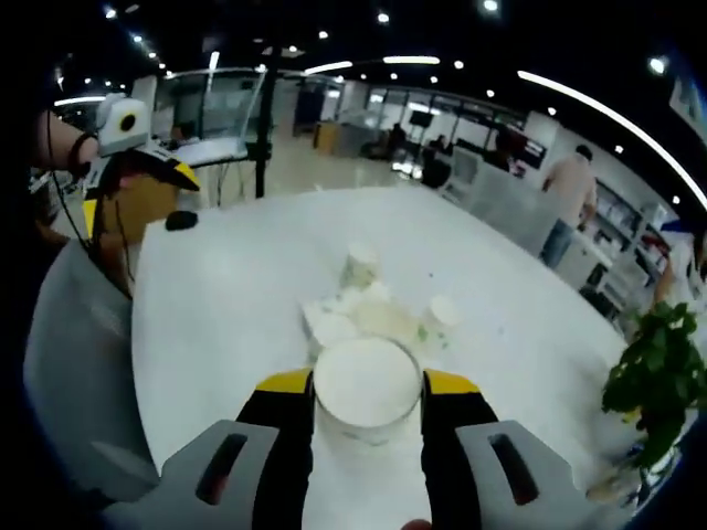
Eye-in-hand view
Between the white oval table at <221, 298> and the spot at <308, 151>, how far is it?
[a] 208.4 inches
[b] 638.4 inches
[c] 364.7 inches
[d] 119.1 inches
a

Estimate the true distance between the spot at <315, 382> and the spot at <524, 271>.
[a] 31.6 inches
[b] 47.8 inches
a

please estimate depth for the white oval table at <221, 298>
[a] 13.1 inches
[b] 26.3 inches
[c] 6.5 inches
a

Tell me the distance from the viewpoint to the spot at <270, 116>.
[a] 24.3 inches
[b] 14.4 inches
a

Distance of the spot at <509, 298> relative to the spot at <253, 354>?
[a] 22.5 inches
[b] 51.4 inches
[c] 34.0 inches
a

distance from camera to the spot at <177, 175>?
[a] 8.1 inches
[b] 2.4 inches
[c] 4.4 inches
a

